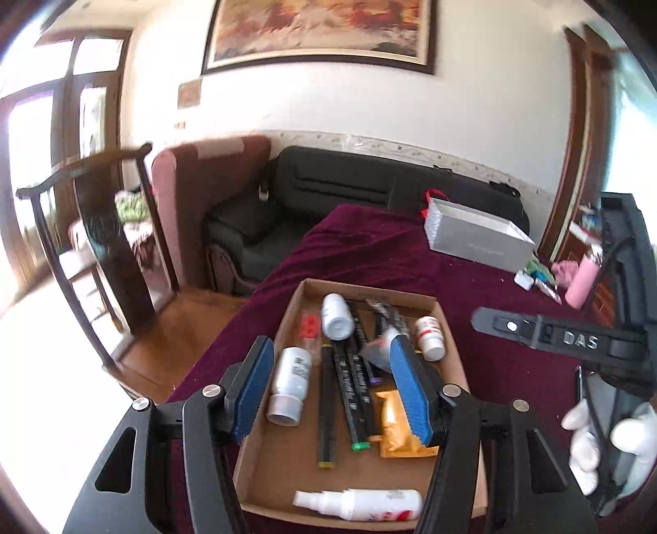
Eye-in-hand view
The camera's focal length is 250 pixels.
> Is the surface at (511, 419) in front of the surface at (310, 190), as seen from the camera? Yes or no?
Yes
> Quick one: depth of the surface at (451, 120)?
4.4 ft
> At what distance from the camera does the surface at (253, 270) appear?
4.2 ft
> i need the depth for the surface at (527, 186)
4.5 ft
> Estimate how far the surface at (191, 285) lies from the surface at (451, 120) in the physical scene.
6.5 ft
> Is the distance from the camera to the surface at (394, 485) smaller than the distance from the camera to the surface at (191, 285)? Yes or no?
Yes
